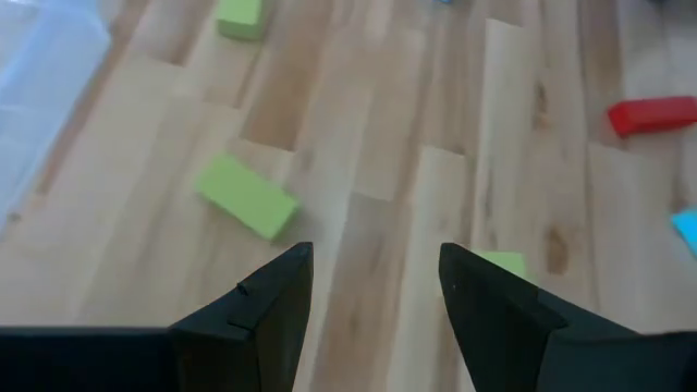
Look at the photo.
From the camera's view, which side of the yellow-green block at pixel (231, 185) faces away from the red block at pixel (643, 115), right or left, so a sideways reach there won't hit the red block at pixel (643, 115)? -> left
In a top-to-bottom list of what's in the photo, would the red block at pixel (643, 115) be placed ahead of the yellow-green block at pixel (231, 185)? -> yes
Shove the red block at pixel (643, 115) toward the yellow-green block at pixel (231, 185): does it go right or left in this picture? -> left
